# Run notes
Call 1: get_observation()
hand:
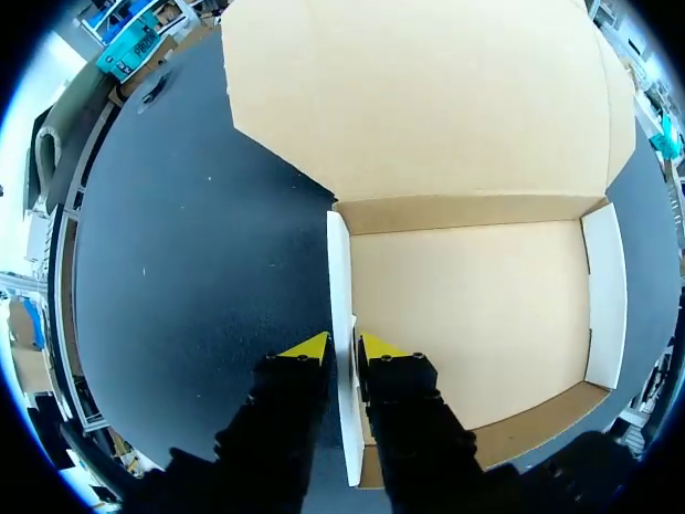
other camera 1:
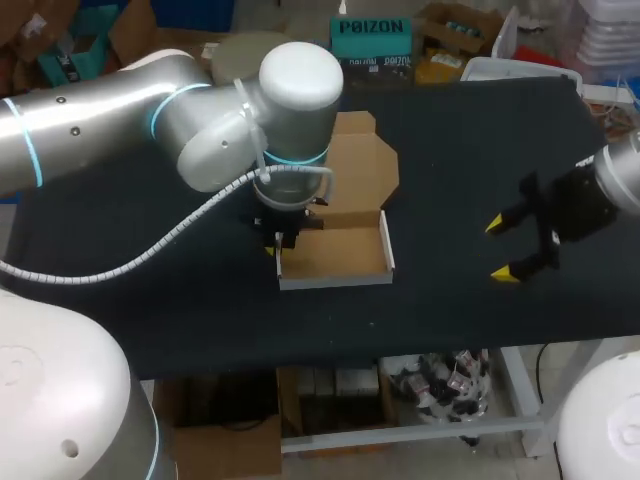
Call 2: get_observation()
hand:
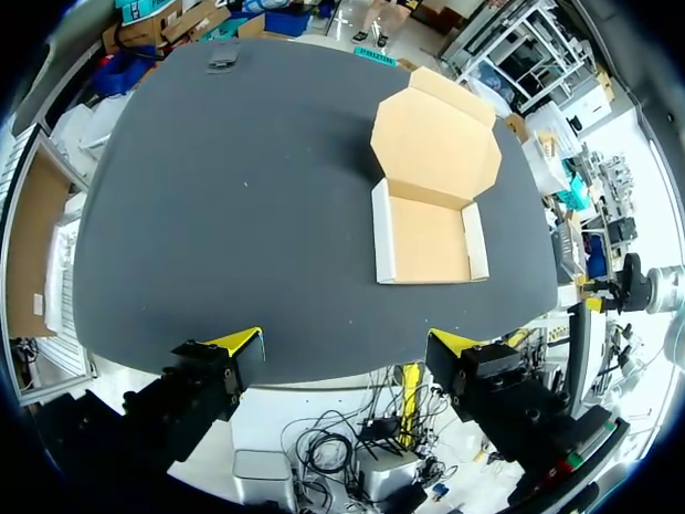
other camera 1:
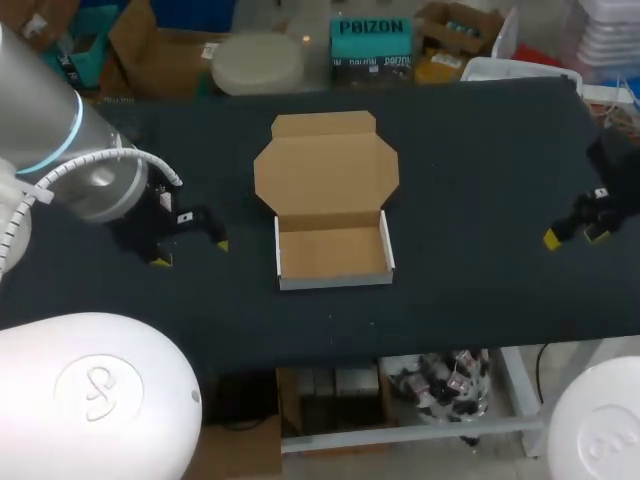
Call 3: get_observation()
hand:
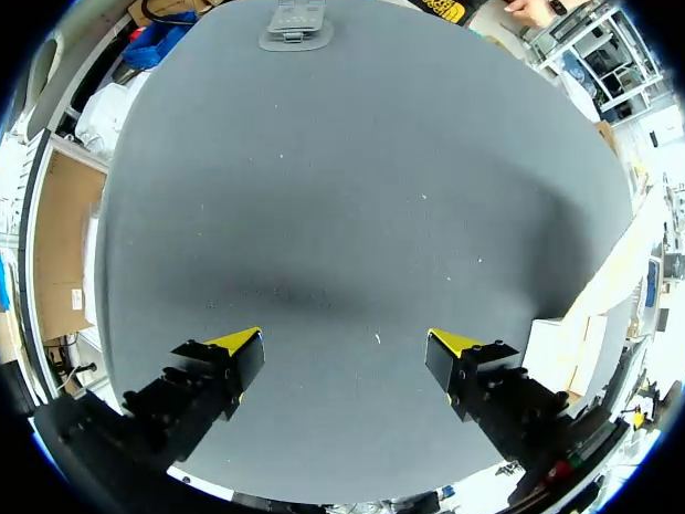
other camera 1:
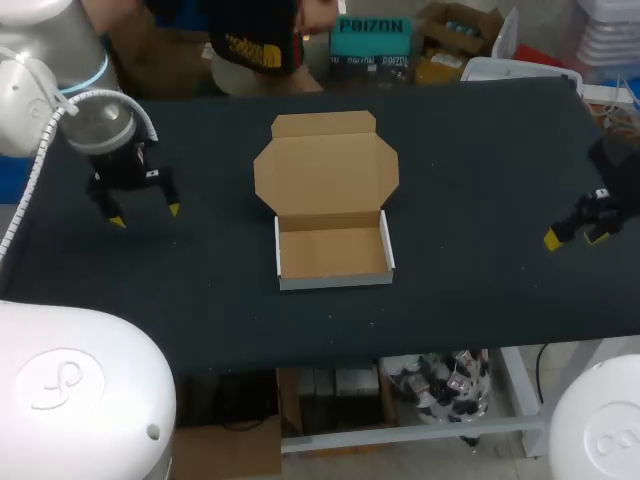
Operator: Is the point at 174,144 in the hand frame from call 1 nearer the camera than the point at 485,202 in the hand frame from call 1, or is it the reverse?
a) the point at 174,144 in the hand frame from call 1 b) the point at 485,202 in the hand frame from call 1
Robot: b
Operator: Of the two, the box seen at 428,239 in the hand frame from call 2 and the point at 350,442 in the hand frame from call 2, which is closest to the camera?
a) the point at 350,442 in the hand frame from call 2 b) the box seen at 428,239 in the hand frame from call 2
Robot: b
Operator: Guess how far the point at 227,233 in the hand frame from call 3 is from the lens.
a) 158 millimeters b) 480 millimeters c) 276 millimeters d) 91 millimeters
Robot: a
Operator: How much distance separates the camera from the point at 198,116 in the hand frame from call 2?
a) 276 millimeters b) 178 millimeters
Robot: a
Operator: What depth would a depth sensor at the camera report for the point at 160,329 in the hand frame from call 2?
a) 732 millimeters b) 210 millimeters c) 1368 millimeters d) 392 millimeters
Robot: b
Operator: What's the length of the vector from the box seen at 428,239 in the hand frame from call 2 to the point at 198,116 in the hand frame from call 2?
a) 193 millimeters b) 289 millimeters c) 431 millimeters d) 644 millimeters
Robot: c
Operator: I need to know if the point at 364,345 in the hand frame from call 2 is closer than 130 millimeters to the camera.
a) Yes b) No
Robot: b
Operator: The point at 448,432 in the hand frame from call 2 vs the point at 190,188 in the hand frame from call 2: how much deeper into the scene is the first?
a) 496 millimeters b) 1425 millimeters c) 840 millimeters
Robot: c
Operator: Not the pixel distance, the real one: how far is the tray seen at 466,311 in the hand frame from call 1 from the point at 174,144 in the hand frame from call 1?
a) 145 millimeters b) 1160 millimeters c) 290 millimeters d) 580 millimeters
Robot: c
